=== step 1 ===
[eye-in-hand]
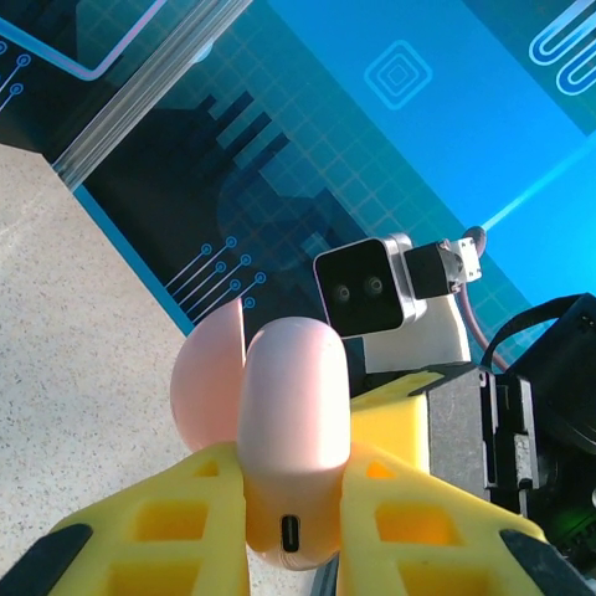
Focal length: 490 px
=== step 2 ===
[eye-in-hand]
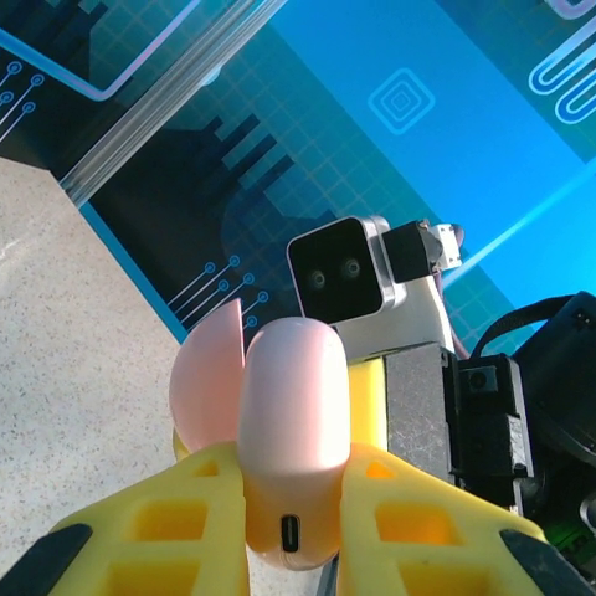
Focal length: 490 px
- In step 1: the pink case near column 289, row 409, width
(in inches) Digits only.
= 0.7
